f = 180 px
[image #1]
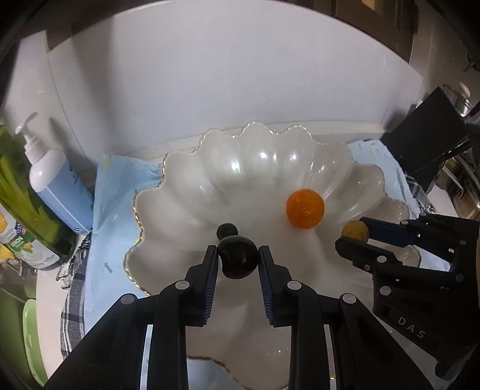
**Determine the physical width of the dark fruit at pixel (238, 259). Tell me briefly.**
Around 0.024 m across.

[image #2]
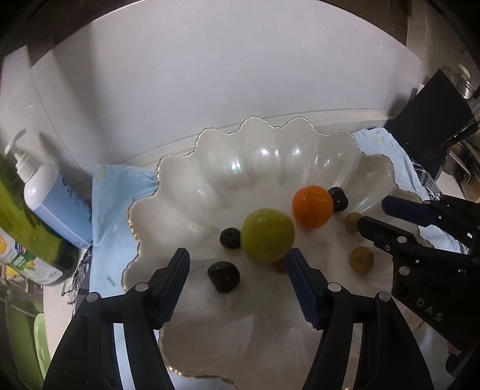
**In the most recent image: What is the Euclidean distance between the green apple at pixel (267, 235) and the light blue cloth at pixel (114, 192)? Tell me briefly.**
I'd say 0.192 m.

